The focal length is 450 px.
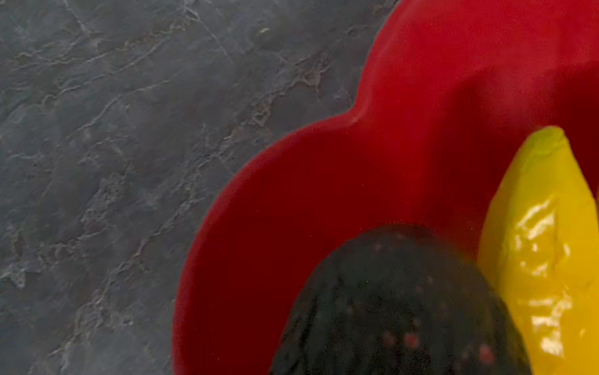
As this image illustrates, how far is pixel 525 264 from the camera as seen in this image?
9.6 centimetres

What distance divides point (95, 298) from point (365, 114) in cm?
12.4

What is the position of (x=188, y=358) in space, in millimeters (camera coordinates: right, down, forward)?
(-25, 38, 117)

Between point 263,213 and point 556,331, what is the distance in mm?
75

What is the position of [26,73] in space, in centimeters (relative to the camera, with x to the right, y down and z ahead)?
(-10.1, -4.2, 19.1)

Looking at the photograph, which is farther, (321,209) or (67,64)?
(67,64)

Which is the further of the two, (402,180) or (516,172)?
(402,180)

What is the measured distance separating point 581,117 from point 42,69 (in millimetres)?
195

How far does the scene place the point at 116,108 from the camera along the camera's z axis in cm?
18.2

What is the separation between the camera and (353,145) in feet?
0.374

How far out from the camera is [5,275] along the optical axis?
189 mm

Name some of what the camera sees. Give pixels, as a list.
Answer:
- dark bumpy avocado (397, 357)

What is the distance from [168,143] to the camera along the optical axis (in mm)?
177

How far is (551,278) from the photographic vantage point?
0.311ft

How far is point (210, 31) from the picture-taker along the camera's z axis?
17.5 cm

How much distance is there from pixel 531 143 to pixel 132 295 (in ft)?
0.475

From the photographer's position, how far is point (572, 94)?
12.1 cm

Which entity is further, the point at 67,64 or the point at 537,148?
the point at 67,64
